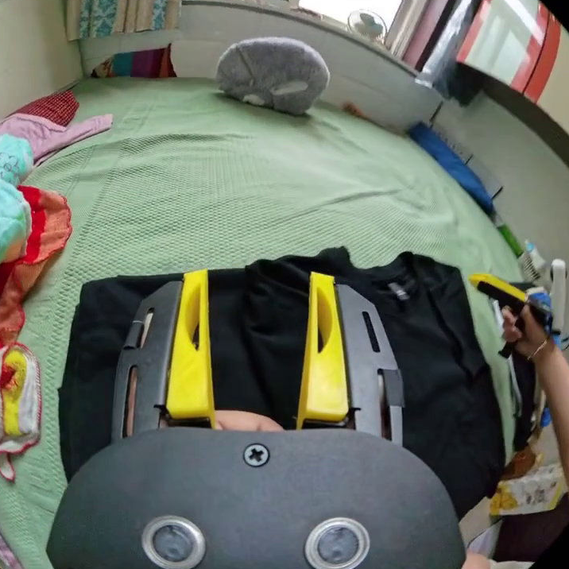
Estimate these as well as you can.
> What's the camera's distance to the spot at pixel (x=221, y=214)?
369 mm
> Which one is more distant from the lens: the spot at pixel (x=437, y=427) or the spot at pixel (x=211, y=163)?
The spot at pixel (x=211, y=163)
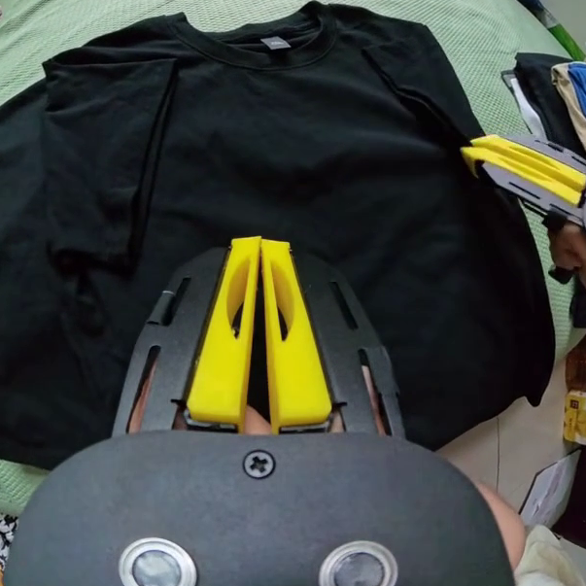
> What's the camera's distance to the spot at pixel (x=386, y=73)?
281 mm
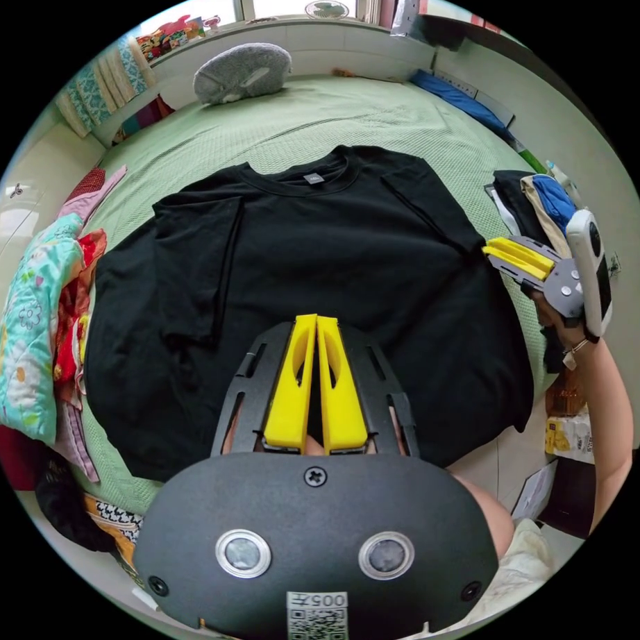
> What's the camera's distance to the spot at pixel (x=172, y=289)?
217 mm
